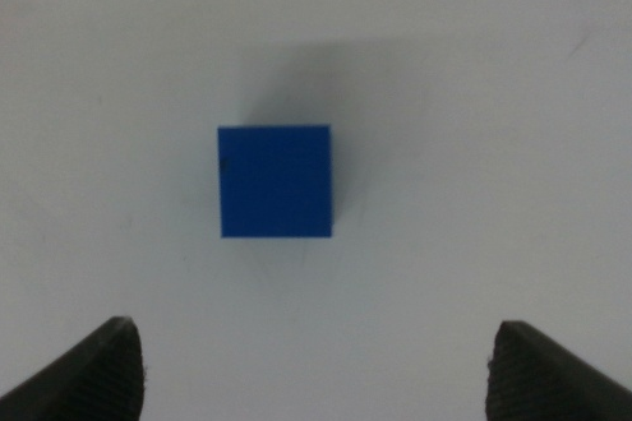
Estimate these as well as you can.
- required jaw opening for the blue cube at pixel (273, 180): 5 cm
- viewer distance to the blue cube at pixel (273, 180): 26 cm
